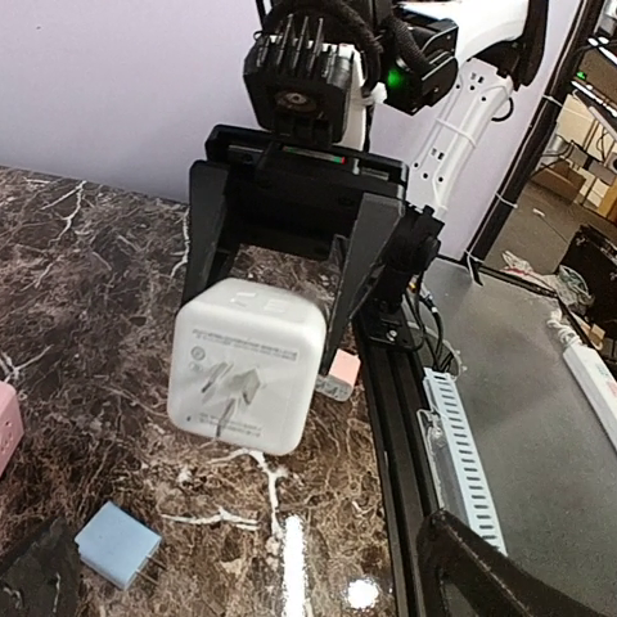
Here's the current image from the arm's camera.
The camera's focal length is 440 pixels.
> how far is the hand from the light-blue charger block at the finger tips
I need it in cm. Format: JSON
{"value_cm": 18.7}
